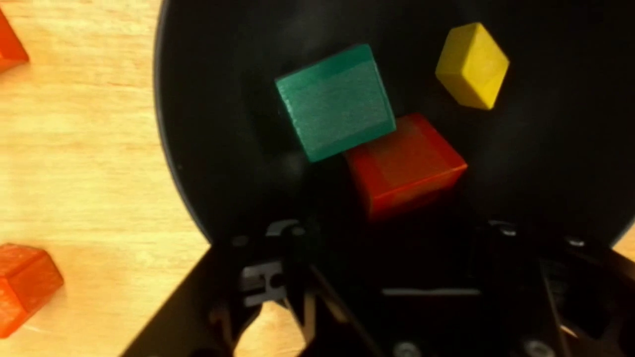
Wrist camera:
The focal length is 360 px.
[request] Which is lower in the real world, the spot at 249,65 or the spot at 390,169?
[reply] the spot at 249,65
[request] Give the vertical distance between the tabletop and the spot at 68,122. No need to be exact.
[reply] 0.00 meters
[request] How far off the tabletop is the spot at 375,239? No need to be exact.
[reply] 0.04 meters
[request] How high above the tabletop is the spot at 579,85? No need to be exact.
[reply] 0.04 meters
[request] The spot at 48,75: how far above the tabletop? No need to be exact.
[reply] 0.00 meters
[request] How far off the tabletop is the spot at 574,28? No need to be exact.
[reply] 0.03 meters
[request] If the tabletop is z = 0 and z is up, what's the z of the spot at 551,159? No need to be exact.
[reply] 0.04 meters
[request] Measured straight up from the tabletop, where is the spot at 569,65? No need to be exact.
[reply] 0.03 meters
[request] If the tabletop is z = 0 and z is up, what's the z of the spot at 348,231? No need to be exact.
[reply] 0.03 meters
